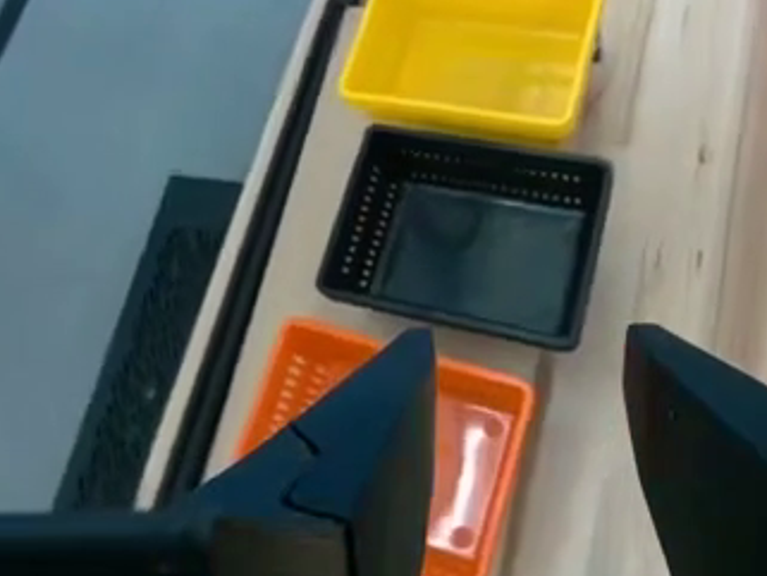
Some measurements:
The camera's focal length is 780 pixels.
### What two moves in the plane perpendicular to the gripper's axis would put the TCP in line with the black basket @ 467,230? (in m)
Left 0.005 m; down 0.123 m.

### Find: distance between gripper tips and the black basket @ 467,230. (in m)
approx 0.408 m

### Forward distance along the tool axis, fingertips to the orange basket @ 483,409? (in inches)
Approx. 12.5 in.

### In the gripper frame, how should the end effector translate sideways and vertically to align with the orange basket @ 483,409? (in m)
Right 0.005 m; down 0.215 m.

